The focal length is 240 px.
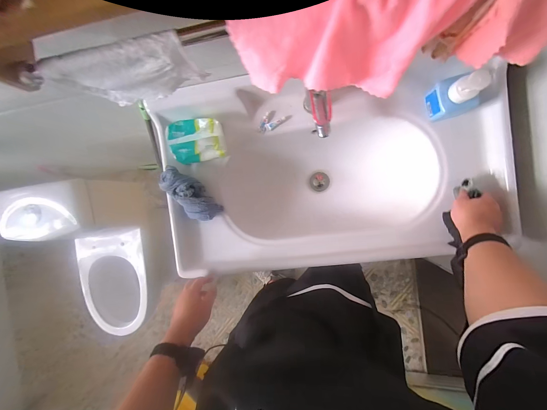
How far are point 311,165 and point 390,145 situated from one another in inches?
8.59

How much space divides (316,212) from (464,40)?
518 millimetres

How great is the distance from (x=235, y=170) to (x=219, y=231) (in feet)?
0.578

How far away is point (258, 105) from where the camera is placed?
1.972ft

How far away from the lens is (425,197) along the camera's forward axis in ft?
1.987

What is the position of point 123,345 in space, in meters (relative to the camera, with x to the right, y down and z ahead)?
(-0.920, 0.864, 1.481)

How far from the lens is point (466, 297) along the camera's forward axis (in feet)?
1.196

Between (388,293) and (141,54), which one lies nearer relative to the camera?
(141,54)

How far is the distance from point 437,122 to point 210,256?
0.660 meters

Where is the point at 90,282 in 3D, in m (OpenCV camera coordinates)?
(-0.793, 0.334, 1.047)

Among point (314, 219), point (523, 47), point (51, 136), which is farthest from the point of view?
point (51, 136)

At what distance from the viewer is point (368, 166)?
0.688 m

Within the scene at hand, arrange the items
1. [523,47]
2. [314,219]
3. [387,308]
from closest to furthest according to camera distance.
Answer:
[523,47] < [314,219] < [387,308]

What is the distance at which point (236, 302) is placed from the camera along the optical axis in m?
1.402

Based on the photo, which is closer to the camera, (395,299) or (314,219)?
(314,219)

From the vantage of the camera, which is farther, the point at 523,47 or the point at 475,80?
the point at 475,80

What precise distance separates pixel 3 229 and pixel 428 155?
128.0 centimetres

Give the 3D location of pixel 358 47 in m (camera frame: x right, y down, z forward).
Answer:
(0.106, -0.195, 0.300)

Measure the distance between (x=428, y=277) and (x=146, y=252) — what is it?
4.368 ft

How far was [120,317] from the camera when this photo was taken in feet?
3.442

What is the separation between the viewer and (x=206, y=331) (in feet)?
4.596

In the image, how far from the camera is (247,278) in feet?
4.581

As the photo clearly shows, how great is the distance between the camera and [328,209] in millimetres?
751
